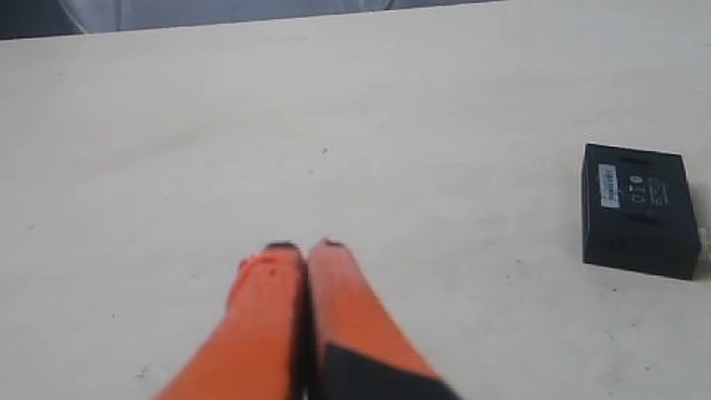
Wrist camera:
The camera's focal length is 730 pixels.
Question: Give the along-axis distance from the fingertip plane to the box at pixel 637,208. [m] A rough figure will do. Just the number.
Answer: 0.25

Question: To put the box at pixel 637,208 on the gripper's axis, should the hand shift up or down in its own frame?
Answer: down

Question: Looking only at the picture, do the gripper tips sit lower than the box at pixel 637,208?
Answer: yes

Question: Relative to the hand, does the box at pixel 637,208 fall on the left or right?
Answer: right

